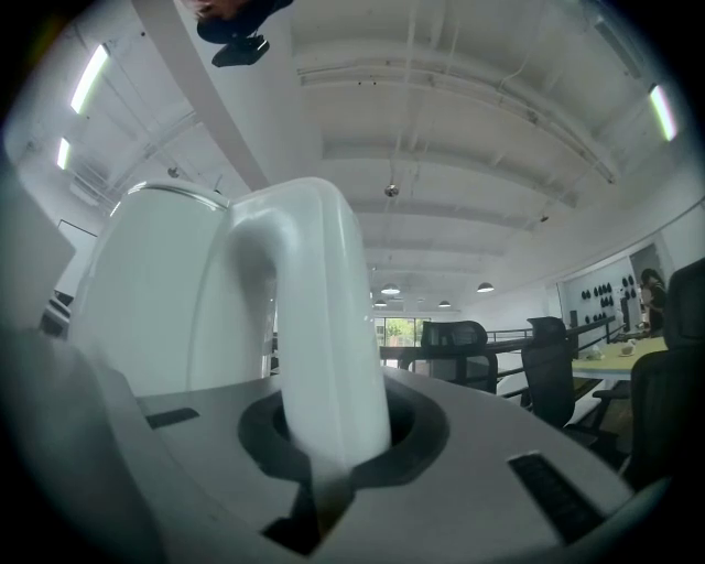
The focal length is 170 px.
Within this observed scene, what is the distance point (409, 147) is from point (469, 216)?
2.32 m

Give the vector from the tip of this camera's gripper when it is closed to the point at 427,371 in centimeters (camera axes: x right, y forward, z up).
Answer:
(36.6, 59.5, -39.9)

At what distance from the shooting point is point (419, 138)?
6.155 feet

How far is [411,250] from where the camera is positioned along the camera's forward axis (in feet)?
15.37

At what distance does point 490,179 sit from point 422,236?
2264mm

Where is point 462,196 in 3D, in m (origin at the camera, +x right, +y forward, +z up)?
(2.249, 2.877, 1.704)

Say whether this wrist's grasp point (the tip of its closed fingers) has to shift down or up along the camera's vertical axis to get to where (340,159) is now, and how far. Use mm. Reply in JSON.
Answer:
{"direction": "up", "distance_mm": 1873}

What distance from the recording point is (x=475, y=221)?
341.8cm

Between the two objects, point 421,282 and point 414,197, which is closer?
point 414,197

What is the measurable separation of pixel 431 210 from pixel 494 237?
2.35m

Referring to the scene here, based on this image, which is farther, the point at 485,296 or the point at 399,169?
the point at 485,296

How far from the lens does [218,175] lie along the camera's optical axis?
2.34 m

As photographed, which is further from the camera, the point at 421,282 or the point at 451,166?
the point at 421,282

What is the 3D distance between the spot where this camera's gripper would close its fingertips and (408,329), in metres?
6.60

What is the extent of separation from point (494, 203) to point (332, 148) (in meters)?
3.51

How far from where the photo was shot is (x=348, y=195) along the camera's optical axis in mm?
3245

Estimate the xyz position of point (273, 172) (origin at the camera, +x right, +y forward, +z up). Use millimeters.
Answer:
(-675, 1179, 897)

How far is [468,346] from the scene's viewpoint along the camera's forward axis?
0.69 m

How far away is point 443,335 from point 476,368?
0.810ft

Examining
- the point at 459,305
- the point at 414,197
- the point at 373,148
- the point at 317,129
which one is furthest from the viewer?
the point at 459,305

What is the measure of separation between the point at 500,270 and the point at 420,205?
12.091 ft

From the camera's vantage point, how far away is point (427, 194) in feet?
9.83

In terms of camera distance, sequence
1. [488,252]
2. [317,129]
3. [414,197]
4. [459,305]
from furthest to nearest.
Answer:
1. [459,305]
2. [488,252]
3. [414,197]
4. [317,129]

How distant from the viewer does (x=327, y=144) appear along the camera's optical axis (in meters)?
2.13

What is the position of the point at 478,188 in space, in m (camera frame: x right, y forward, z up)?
(2.472, 2.585, 1.777)

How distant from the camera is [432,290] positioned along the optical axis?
19.617 ft

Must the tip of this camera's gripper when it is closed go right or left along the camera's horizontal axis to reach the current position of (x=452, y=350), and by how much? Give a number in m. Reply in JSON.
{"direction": "right", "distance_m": 0.491}
